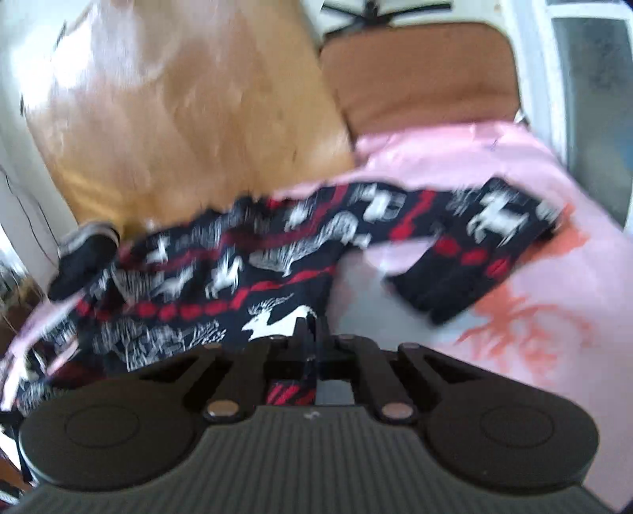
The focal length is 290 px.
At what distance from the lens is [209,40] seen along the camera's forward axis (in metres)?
0.34

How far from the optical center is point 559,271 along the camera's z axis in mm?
170

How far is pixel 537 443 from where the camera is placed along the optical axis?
0.04 meters

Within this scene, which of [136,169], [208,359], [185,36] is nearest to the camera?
[208,359]

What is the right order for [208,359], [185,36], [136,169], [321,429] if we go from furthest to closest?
[136,169] > [185,36] > [208,359] > [321,429]

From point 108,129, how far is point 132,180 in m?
0.13

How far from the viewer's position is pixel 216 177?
48.8 centimetres

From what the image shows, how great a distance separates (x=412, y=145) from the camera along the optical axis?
0.39 metres

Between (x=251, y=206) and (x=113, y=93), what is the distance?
0.39m

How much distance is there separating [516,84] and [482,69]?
66 mm

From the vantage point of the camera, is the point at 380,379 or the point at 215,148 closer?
the point at 380,379

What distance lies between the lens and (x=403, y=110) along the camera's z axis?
0.40 meters

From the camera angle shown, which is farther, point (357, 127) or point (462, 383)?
point (357, 127)

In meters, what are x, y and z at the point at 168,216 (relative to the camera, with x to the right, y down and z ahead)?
(-0.314, -0.093, 0.554)

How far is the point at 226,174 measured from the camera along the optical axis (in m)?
0.48

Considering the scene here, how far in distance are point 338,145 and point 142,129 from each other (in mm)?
373

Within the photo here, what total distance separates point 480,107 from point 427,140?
123mm

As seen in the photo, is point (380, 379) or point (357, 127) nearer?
point (380, 379)

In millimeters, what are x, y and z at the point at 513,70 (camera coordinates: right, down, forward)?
(315, -309, 326)

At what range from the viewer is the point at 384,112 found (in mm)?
413

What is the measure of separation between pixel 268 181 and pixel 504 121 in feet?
1.37

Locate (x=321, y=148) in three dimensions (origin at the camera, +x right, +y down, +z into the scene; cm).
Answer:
(0.3, -17.1, 42.6)

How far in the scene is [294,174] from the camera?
1.524 ft
